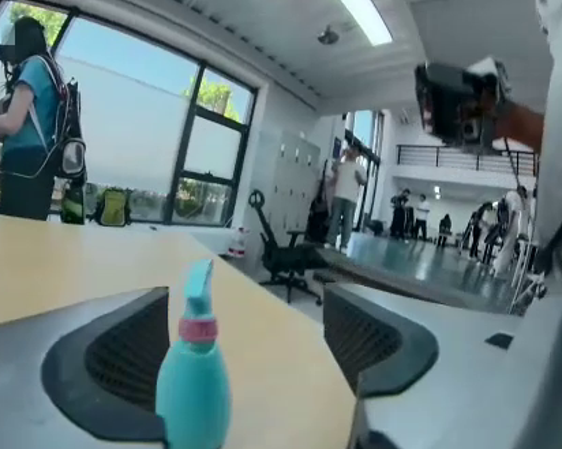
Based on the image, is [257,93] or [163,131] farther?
[257,93]

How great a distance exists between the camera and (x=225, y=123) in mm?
2630

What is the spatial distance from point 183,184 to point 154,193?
39.6 centimetres

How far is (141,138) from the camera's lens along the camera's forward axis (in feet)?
6.412

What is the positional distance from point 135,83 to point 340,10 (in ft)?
7.971

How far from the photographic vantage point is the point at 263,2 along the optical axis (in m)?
1.366

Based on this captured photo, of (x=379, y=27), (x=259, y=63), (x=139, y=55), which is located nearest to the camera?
(x=379, y=27)

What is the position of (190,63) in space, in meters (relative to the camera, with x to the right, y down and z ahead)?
(-1.150, -2.115, 2.028)

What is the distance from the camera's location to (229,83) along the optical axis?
2513mm

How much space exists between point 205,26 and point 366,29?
180.0 centimetres

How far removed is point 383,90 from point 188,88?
9.325ft

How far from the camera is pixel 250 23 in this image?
5.584ft

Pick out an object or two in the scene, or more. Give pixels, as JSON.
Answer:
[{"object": "pink ring", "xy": [197, 326]}]

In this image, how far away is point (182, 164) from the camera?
2367mm

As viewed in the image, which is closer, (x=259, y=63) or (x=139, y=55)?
(x=139, y=55)

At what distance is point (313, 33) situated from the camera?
5.891 feet

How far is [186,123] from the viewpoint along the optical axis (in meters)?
2.234

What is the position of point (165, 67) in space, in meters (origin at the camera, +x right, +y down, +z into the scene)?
(-1.398, -1.941, 1.843)
